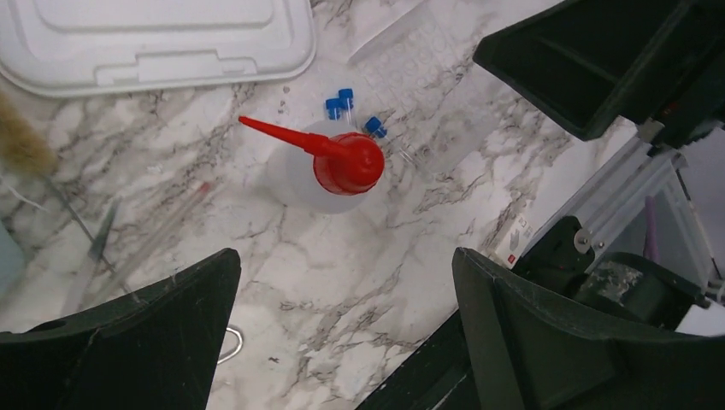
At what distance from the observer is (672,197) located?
20.30 inches

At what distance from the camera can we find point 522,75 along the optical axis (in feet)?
0.578

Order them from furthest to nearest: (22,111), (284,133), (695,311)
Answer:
(695,311), (22,111), (284,133)

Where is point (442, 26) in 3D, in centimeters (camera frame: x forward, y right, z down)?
(36.6, 7.6, -18.2)

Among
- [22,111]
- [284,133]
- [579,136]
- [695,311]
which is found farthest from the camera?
[695,311]

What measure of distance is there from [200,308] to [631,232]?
54.9 cm

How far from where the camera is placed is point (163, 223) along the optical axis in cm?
28.1

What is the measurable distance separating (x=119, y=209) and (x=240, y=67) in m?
0.139

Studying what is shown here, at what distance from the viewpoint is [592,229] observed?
45.6 cm

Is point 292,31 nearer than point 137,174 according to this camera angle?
No

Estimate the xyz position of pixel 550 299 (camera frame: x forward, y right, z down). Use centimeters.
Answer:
(9.1, 4.6, 2.2)

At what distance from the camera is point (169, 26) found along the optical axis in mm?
263

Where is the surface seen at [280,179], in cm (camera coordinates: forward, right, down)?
(31.3, -7.2, -2.5)

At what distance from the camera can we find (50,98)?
0.252m

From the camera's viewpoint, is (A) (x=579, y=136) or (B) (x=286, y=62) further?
(B) (x=286, y=62)

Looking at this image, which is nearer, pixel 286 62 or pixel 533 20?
pixel 533 20

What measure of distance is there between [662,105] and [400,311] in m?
0.270

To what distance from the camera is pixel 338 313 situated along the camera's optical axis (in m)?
0.338

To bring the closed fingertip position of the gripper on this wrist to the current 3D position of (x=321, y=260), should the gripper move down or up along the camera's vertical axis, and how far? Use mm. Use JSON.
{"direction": "down", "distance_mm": 26}

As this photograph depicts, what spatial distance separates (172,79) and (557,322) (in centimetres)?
28.9

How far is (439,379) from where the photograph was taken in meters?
0.381

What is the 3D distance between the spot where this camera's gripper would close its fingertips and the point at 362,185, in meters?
0.054

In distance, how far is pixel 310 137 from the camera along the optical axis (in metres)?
0.180

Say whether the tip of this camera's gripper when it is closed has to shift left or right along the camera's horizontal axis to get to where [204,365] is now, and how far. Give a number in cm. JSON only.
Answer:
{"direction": "left", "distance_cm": 4.3}

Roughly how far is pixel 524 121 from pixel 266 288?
324 millimetres

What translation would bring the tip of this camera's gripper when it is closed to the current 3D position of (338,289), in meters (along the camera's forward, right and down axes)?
(0.188, -0.018, 0.054)

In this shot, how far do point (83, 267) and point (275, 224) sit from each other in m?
0.139
